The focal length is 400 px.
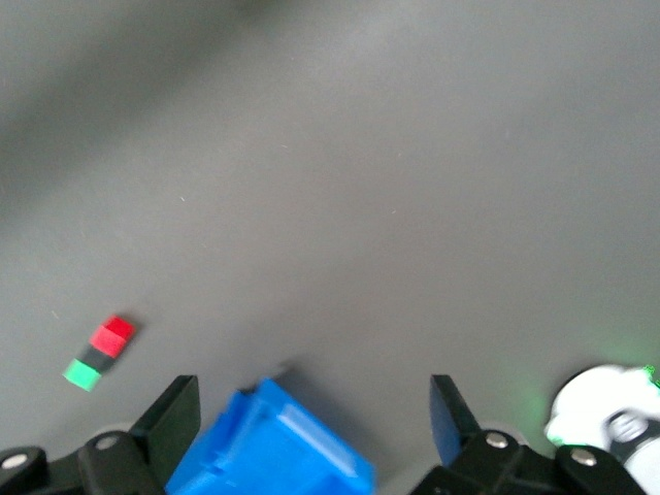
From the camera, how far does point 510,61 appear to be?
0.527 metres

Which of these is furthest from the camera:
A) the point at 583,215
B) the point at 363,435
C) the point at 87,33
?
the point at 363,435

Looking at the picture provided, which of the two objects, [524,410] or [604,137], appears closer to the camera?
[604,137]

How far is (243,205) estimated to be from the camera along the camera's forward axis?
0.551 meters

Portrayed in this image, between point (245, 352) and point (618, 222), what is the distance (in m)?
0.607

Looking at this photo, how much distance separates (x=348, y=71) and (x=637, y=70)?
1.316 feet

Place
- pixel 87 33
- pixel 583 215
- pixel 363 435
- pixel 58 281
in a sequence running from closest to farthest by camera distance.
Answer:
pixel 87 33 → pixel 58 281 → pixel 583 215 → pixel 363 435

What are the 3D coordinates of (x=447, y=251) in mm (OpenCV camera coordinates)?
(171, 3, 597)

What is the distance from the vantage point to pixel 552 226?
1.967 ft

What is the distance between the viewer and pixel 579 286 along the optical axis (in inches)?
24.93

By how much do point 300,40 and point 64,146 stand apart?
33.2cm

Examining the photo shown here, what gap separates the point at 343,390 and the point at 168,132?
46.7 cm

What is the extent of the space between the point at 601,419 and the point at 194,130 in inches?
28.60

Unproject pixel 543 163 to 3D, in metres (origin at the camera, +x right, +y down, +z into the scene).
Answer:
(0.304, -0.123, 0.570)

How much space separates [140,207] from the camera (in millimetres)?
540

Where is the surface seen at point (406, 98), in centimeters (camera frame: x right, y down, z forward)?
(9.8, -20.0, 52.9)

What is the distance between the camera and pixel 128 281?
56.8 centimetres

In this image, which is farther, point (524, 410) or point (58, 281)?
point (524, 410)

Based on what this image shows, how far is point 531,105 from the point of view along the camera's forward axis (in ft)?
1.791

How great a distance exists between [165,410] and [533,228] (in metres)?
0.599

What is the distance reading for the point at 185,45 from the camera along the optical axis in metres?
0.489

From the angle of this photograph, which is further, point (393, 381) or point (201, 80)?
point (393, 381)

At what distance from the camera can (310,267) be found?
586 mm
